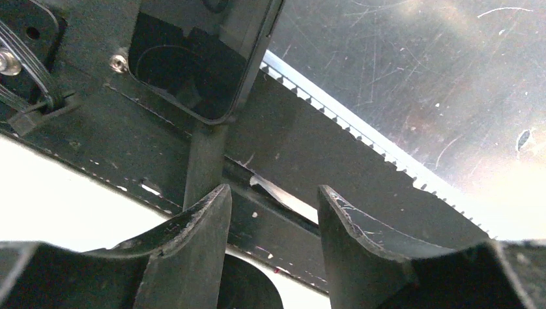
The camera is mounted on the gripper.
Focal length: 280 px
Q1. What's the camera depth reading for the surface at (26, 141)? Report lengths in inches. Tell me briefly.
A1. That's 6.8 inches.

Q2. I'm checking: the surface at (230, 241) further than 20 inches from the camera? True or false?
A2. False.

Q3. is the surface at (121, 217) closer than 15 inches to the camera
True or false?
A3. True.

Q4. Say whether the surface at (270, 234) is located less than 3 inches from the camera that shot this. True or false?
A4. False.

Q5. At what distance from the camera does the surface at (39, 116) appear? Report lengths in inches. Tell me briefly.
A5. Depth: 5.2 inches.

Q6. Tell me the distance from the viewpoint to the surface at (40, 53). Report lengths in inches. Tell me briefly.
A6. That's 5.8 inches.

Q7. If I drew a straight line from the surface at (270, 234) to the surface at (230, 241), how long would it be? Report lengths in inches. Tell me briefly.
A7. approx 1.2 inches

